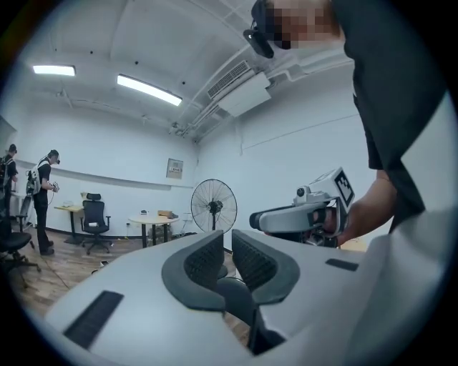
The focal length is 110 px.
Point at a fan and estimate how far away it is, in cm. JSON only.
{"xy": [213, 204], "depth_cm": 153.5}
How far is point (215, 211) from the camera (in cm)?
154.0
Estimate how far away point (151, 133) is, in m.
2.59
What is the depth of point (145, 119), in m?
2.15
